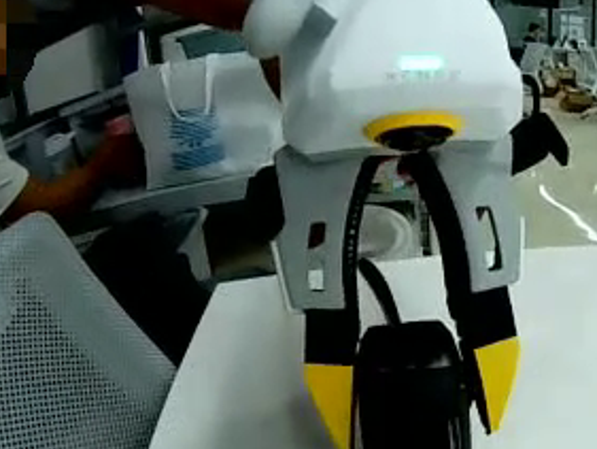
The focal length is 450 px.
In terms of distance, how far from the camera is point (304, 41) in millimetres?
130

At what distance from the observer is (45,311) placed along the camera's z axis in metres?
0.265

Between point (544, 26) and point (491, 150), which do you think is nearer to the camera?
point (491, 150)

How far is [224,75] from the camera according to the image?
31.47 inches

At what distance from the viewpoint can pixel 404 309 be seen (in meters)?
0.334

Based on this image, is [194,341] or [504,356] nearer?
[504,356]

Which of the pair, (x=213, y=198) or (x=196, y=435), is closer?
(x=196, y=435)

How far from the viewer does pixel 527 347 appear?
265 millimetres

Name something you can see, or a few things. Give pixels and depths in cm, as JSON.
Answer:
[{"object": "tape measure", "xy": [413, 422], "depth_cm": 15.0}]

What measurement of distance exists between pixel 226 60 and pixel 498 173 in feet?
2.342

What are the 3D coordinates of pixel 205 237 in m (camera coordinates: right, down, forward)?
(-0.317, 0.032, 1.502)

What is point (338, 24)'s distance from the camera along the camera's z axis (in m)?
0.122

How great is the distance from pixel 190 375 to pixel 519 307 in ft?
0.841

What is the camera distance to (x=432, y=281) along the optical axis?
0.364 m

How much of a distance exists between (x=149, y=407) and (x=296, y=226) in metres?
0.211

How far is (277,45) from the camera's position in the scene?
13.5cm

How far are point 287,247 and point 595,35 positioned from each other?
6253 mm

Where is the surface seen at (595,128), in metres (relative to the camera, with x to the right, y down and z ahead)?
(2.869, -1.138, 3.776)
